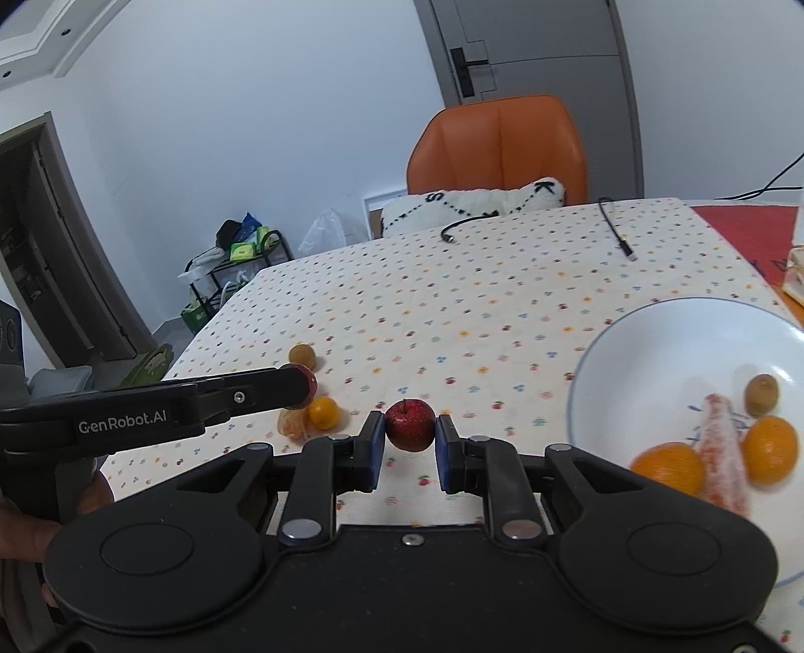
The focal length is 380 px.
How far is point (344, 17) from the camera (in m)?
1.222
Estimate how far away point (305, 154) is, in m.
1.655
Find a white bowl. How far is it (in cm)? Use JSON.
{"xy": [653, 321], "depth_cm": 22.1}
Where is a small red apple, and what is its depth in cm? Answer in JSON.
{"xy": [410, 425], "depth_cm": 12.9}
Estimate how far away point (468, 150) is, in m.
0.885
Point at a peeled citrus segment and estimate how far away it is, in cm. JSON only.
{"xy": [724, 461], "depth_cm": 12.0}
